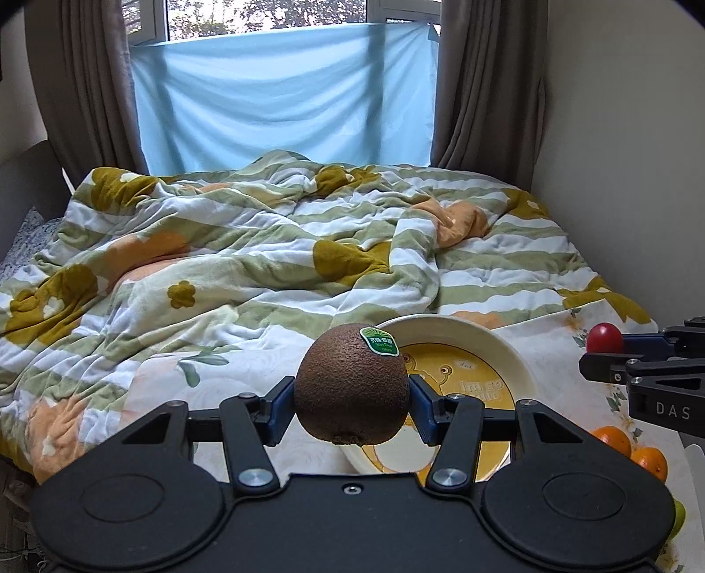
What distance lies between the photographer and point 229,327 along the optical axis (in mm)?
599

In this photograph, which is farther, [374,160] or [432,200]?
[374,160]

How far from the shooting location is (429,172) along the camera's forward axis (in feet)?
3.68

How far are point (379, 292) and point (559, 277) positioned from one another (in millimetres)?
500

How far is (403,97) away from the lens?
117.8cm

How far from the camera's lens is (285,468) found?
0.25 meters

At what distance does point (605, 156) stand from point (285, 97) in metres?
1.21

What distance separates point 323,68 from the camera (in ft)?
3.48

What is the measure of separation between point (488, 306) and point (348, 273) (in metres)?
0.29

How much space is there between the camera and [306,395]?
11.8 centimetres

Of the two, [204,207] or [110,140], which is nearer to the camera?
[204,207]

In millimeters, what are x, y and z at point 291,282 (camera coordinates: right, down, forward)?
(-130, -53, 681)

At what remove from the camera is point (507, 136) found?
113.9cm

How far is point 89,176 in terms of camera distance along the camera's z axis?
0.73m

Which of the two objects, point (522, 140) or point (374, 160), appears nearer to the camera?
point (522, 140)

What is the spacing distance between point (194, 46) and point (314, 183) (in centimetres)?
84.2

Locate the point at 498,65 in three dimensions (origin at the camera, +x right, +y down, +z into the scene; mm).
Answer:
(563, -940, 922)
